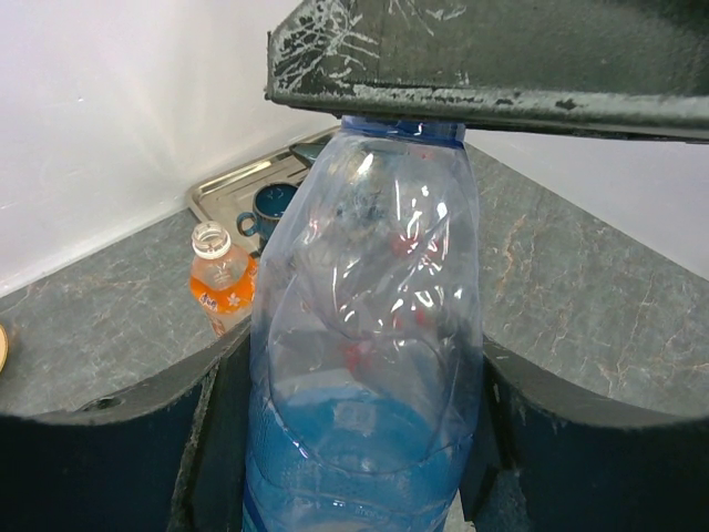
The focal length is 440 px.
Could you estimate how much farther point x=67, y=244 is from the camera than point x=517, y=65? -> 56.0 cm
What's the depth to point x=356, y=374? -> 8.7 cm
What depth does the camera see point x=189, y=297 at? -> 58.2 cm
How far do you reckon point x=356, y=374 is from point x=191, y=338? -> 50.6 cm
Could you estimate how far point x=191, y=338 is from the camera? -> 54.2 cm
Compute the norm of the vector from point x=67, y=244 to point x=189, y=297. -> 21.7 cm
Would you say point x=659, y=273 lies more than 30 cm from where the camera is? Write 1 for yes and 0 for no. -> 1
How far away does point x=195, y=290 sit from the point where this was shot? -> 39.2 cm
